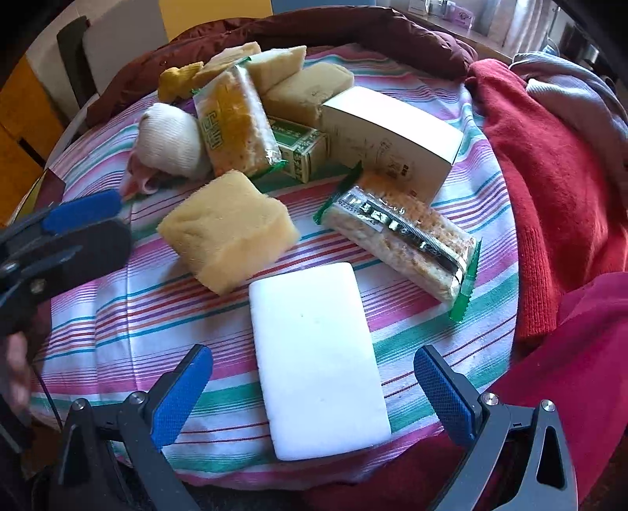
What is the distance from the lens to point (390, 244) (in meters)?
0.13

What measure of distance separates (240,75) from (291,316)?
0.17 meters

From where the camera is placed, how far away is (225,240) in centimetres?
11.9

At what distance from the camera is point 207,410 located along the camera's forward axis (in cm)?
12.0

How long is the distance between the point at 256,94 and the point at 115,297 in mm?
187

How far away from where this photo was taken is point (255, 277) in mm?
146

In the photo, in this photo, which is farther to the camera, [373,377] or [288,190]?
[288,190]

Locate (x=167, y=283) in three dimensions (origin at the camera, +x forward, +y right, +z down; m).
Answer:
(0.147, -0.101, 0.006)

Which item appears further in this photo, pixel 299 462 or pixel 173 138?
pixel 173 138

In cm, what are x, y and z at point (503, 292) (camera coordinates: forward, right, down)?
(13.0, 13.3, 1.2)

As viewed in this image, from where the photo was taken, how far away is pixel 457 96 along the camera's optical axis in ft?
0.72

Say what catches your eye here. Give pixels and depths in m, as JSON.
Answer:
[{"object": "striped cloth", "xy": [412, 338], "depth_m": 0.131}]

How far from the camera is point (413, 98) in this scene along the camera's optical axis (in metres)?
0.22

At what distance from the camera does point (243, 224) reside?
0.398 feet

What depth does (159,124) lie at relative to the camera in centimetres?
12.7

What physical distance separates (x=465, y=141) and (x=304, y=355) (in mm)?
246

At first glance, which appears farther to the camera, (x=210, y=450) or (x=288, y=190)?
(x=288, y=190)

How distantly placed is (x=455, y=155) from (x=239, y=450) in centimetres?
22.3
